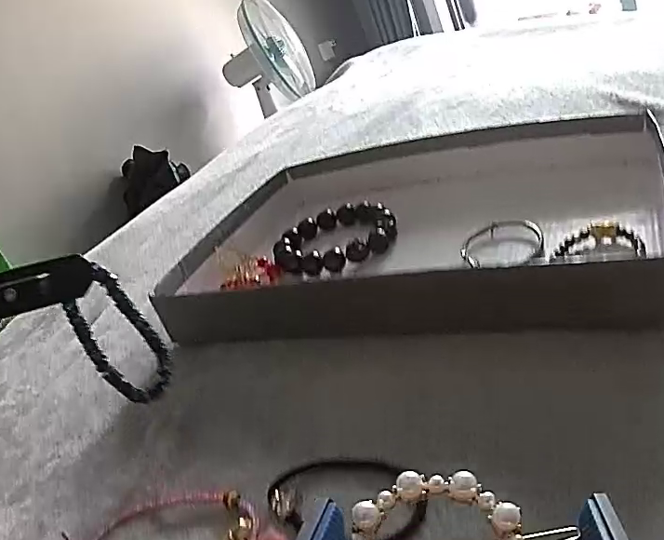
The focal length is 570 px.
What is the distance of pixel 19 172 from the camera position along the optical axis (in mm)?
1436

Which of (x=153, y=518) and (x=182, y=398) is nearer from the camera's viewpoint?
(x=153, y=518)

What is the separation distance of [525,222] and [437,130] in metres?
0.256

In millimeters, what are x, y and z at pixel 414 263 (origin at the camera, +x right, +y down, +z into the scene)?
(47, -4, 330)

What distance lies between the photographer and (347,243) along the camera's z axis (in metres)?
0.353

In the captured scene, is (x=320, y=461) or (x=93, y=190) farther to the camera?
(x=93, y=190)

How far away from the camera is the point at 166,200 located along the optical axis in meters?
0.691

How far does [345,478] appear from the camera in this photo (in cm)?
20.4

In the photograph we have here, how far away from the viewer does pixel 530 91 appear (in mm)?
578

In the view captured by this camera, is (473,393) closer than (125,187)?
Yes

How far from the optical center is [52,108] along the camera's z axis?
1.507 metres

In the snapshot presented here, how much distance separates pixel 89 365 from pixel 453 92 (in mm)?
512

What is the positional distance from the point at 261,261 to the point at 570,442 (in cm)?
26.3

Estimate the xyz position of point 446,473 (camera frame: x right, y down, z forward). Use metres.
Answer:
(0.039, 0.071, 0.189)

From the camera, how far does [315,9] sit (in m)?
2.434

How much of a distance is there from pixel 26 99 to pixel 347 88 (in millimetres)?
1071

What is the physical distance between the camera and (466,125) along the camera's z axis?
53.9 cm
